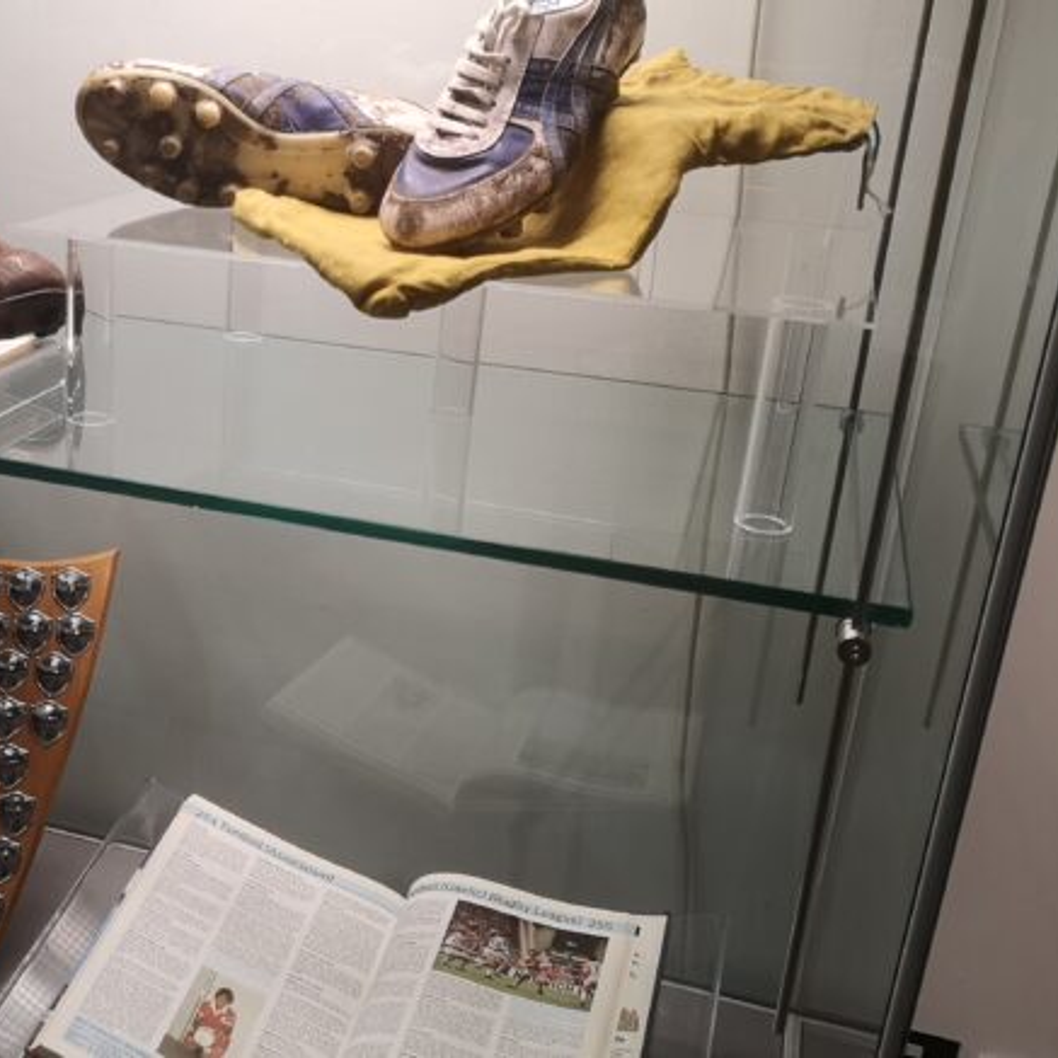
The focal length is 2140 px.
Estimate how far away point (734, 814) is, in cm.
175.5
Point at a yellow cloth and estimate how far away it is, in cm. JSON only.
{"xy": [591, 192], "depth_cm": 140.3}
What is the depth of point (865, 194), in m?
1.426
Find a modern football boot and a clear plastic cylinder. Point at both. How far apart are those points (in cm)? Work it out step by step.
Modern football boot: at (245, 134), depth ~ 151.6 cm
Clear plastic cylinder: at (778, 417), depth ~ 145.3 cm
Gap in the image plane ~ 41.5 cm
Depth gap = 151.6 - 145.3 = 6.3 cm
Straight-line distance = sqrt(gap in the image plane**2 + depth gap**2) = sqrt(41.5**2 + 6.3**2) = 42.0 cm
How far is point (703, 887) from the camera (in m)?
1.815
